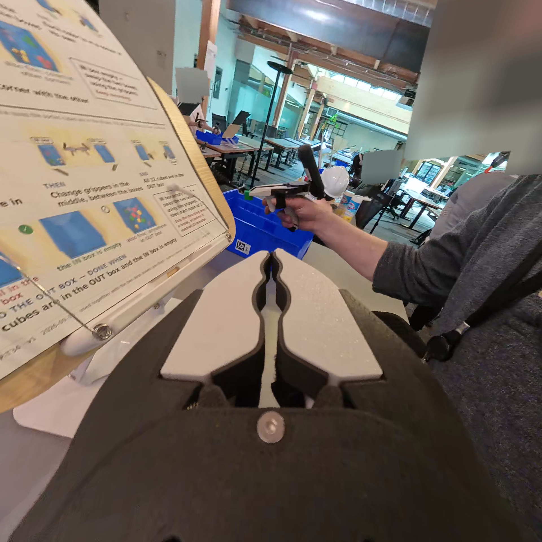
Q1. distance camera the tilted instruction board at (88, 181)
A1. Its depth is about 19.1 cm.

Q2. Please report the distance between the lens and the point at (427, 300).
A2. That's 50.6 cm.

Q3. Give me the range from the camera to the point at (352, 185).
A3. Approximately 282.7 cm.

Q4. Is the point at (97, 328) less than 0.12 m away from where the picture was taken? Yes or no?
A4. No.

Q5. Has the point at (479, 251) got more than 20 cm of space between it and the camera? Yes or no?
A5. Yes.

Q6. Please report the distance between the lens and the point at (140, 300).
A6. Roughly 18.2 cm from the viewpoint.

